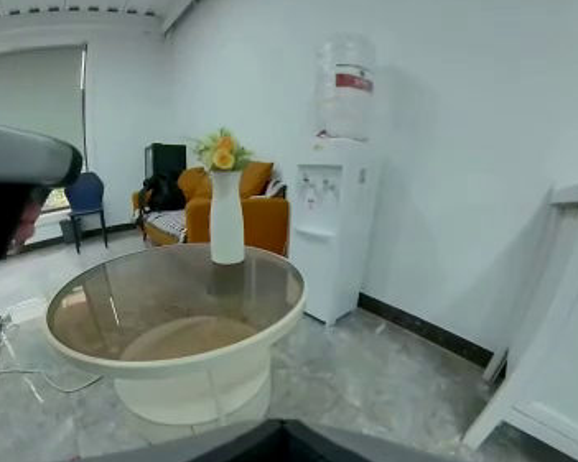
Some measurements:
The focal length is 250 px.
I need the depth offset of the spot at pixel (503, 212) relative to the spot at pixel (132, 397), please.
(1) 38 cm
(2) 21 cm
1
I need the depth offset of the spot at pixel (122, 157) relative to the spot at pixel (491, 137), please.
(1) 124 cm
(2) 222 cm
2
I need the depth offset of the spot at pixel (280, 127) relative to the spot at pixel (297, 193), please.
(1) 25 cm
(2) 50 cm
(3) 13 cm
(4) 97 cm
2
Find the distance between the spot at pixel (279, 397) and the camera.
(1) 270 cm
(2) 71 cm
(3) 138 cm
2
